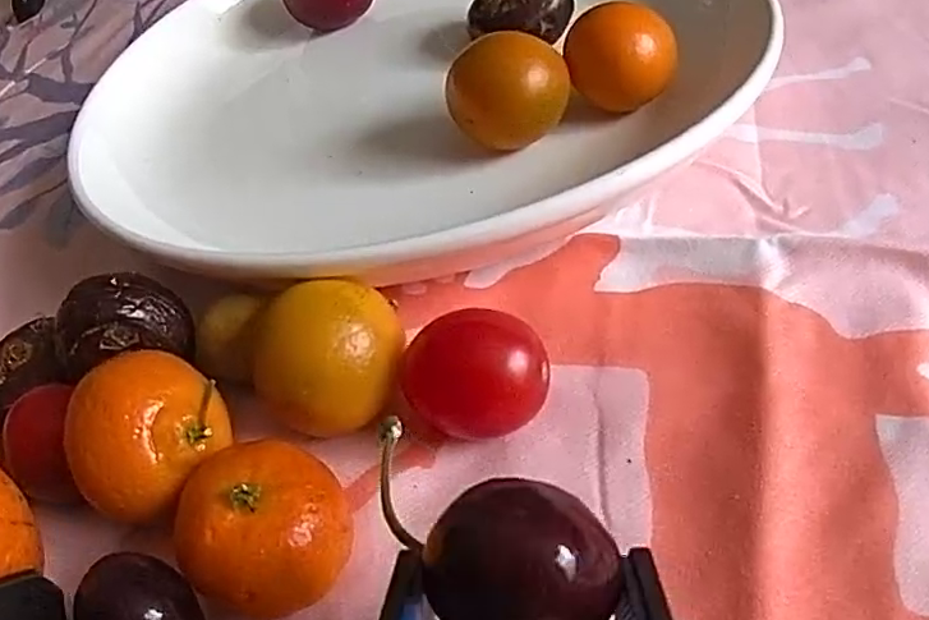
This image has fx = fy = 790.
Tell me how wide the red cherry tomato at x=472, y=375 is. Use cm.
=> 3
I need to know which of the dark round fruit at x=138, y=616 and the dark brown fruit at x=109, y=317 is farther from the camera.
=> dark brown fruit
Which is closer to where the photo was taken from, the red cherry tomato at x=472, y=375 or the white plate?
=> red cherry tomato
